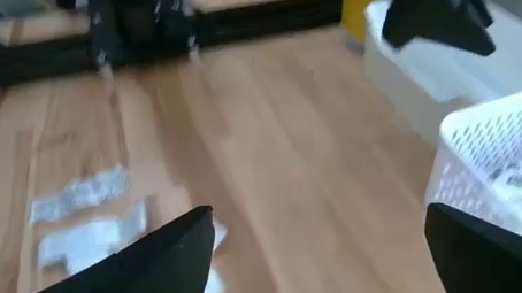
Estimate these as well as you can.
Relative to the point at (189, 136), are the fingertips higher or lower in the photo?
The fingertips are lower in the photo.
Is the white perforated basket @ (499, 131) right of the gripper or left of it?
Right, I think.
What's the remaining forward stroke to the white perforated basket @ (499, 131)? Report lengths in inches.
7.7 in forward.
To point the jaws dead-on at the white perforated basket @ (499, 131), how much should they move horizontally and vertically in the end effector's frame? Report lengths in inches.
You'd move 6.3 in right and 1.3 in down.
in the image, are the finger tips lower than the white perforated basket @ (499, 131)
Yes.
